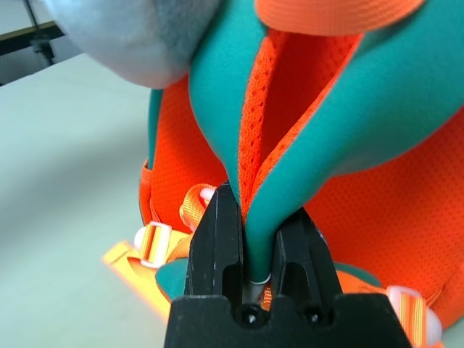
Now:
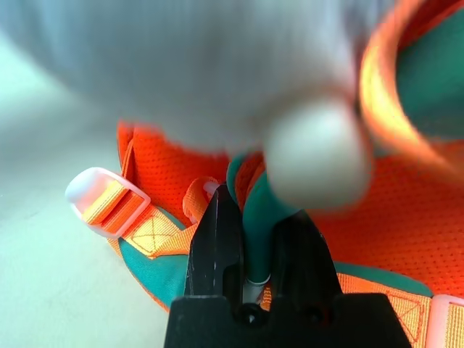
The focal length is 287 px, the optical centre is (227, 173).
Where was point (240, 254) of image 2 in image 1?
on the gripper
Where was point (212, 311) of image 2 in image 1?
on the gripper
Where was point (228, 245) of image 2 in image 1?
on the gripper
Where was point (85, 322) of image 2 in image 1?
out of view
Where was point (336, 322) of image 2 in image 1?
on the gripper
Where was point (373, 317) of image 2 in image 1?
on the gripper
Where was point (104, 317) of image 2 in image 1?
out of view
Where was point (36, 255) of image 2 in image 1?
out of view
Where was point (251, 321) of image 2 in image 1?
on the gripper
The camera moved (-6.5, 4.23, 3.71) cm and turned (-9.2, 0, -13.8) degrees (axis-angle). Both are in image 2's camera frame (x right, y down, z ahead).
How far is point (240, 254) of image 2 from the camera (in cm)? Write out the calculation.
Match in image 1: it moves with the camera, so can't triangulate
Depth ~ 8.1 cm
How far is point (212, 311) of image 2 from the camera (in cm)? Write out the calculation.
Match in image 1: it moves with the camera, so can't triangulate
Depth ~ 6.2 cm
